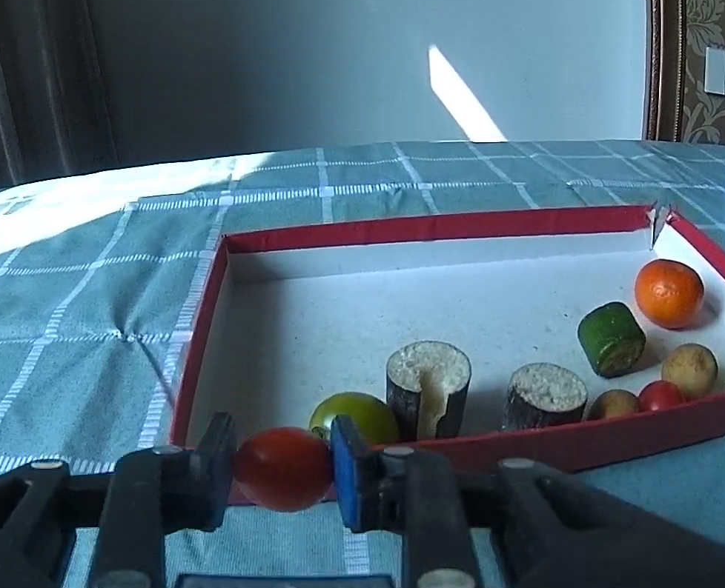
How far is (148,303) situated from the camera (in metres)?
0.326

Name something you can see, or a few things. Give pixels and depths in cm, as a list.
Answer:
- red box (204, 335): 25.6 cm
- checked tablecloth (5, 298): 33.6 cm

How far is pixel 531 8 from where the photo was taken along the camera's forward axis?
0.929m

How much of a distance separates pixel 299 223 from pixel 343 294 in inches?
4.80

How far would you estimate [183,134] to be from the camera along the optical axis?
1172 mm

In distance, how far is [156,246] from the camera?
397 millimetres

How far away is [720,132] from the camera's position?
892 millimetres

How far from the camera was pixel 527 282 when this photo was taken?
333mm

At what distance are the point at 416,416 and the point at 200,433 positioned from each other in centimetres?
8.7

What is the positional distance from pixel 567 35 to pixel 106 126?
1.036m

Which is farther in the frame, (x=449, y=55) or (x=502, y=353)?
(x=449, y=55)

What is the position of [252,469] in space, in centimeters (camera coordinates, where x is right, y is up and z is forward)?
(-2.6, -4.3, 12.8)

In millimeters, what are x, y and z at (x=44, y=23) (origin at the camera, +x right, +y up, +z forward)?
(-655, 584, 927)

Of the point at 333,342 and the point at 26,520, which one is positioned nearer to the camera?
the point at 26,520

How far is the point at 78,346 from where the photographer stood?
0.282m

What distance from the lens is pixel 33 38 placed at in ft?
3.006

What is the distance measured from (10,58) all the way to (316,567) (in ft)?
3.792

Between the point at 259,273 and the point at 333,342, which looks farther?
the point at 259,273
